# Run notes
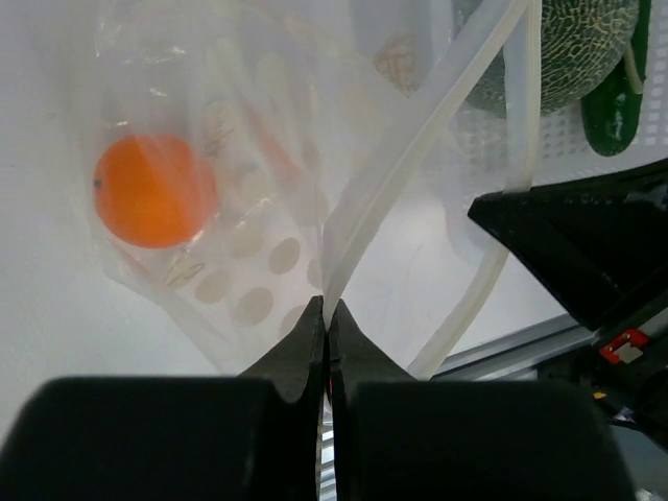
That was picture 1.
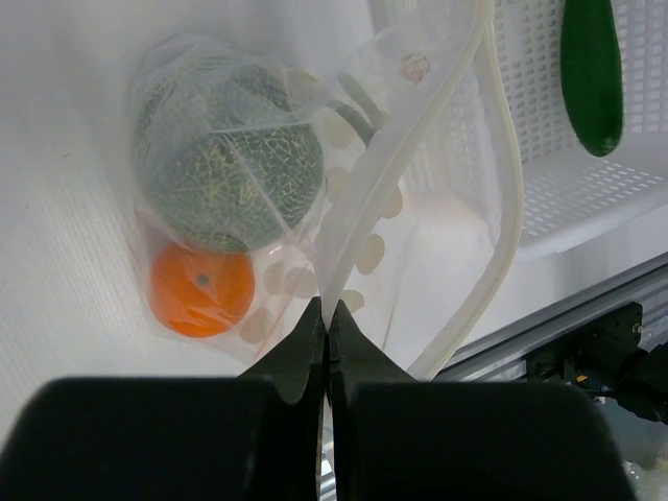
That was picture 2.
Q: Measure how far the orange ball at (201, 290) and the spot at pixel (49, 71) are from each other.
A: roughly 7.1in
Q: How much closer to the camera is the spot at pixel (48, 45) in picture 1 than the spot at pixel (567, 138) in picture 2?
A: 6.5in
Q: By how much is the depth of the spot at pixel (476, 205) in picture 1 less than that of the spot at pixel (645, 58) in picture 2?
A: 6.8in
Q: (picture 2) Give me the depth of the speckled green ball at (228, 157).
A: roughly 10.4in
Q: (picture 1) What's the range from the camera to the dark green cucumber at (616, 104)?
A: roughly 13.6in
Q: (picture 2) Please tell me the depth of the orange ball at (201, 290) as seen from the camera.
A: roughly 12.3in
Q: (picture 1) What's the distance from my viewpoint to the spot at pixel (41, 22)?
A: roughly 10.3in
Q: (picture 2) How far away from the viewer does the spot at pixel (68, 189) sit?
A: roughly 11.4in
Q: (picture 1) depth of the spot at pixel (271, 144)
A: roughly 12.7in
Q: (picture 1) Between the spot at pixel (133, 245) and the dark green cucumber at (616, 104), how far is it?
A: roughly 16.3in
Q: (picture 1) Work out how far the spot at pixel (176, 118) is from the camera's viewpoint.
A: roughly 11.7in
